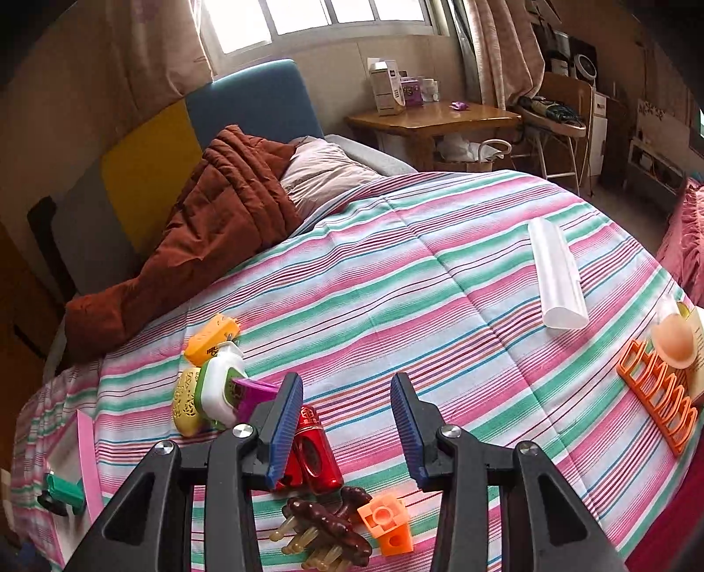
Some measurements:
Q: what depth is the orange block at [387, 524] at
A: about 101 millimetres
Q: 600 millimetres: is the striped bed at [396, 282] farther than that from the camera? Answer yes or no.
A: no
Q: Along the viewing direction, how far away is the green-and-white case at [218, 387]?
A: about 193 millimetres
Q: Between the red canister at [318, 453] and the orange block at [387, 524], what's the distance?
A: about 79 millimetres
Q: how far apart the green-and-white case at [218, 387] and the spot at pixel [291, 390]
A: about 124 millimetres
